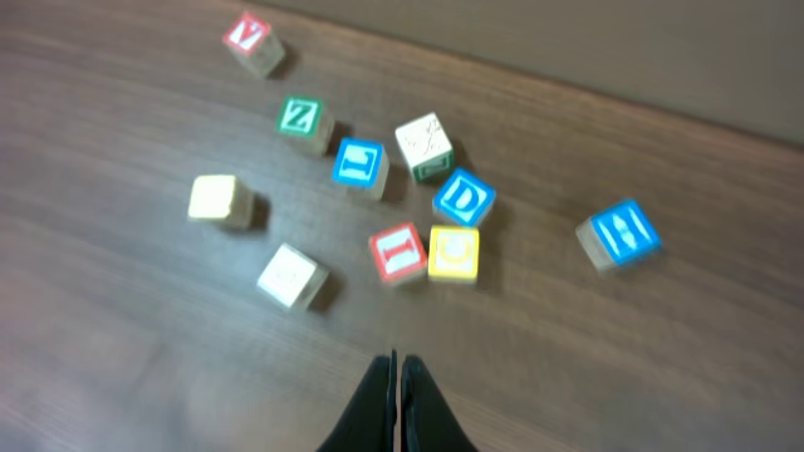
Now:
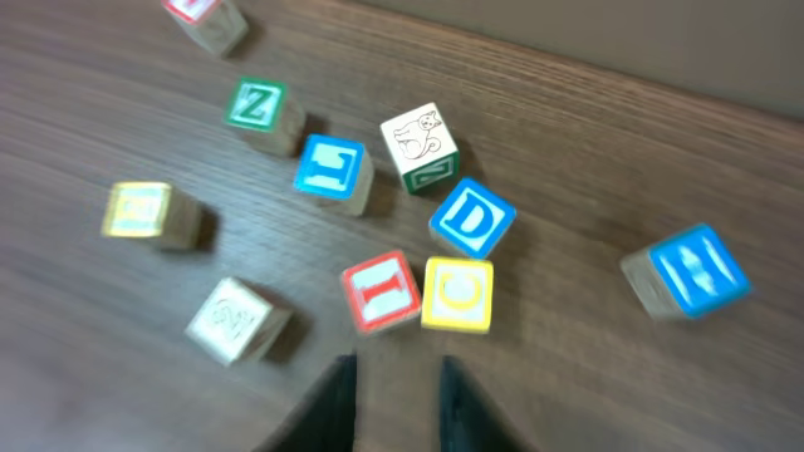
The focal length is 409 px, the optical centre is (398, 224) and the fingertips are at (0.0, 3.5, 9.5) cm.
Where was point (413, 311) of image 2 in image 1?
[421, 265]
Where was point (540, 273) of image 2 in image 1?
[516, 240]
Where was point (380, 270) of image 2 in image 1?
[397, 237]
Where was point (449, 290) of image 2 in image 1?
[447, 249]
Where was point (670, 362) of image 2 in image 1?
[610, 302]
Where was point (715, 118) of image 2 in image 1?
[648, 123]
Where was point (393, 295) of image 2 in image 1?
[407, 254]
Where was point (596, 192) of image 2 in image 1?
[558, 179]
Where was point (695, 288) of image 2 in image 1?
[622, 244]
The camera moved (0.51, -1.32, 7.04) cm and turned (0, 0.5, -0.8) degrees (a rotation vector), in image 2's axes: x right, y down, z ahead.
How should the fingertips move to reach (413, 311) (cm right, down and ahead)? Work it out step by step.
In image 1: (421, 265)
Lens distortion: small
Corrected for the turn = (421, 265) rotated by (0, -0.5, 0.8) degrees = (417, 265)
Parallax in y = 265 - 311 = -46 px
Pixels from centre = 265 - 224 = 41 px
Depth = (focal length * move down - pixels from centre * move ahead) / parallax = (409 * (-1.32) - 41 * 7.04) / (-46) = (-539.88 - 288.64) / (-46) = -828.52 / (-46) = 18.0 cm
Right of the camera = (x - centre x) * depth / focal length = (413 - 398) * 18.0 / 409 = 0.7 cm
Down from the camera = (y - centre y) * depth / focal length = (311 - 224) * 18.0 / 409 = 3.8 cm
From the fingertips = (right, down, depth) - fingertips = (0.7, 3.8, 18.0) - (0.0, 3.5, 9.5) = (0.7, 0.3, 8.5) cm
Would the fingertips close on that exact spot? no
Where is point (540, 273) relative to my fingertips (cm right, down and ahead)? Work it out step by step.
In image 1: (516, 240)
Lens distortion: small
Corrected for the turn = (516, 240) rotated by (0, -0.5, 0.8) degrees = (512, 242)
Parallax in y = 242 - 273 = -31 px
Pixels from centre = 242 - 224 = 18 px
Depth = (focal length * move down - pixels from centre * move ahead) / parallax = (409 * (-1.32) - 18 * 7.04) / (-31) = (-539.88 - 126.72) / (-31) = -666.6 / (-31) = 21.5 cm
Right of the camera = (x - centre x) * depth / focal length = (540 - 398) * 21.5 / 409 = 7.5 cm
Down from the camera = (y - centre y) * depth / focal length = (273 - 224) * 21.5 / 409 = 2.6 cm
From the fingertips = (right, down, depth) - fingertips = (7.5, 2.6, 21.5) - (0.0, 3.5, 9.5) = (7.5, -0.9, 12.0) cm
Would the fingertips close on that exact spot? no
